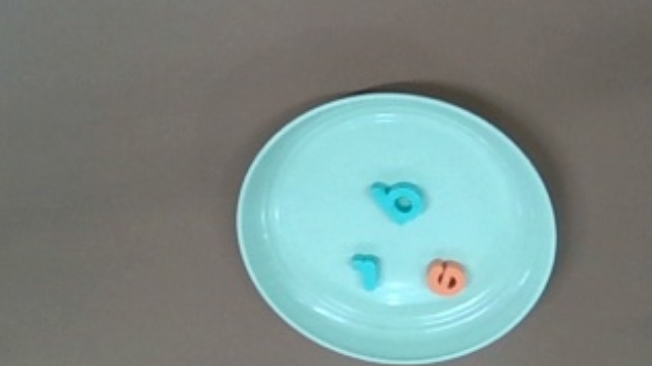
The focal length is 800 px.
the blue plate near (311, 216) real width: 196 mm
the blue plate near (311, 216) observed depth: 520 mm
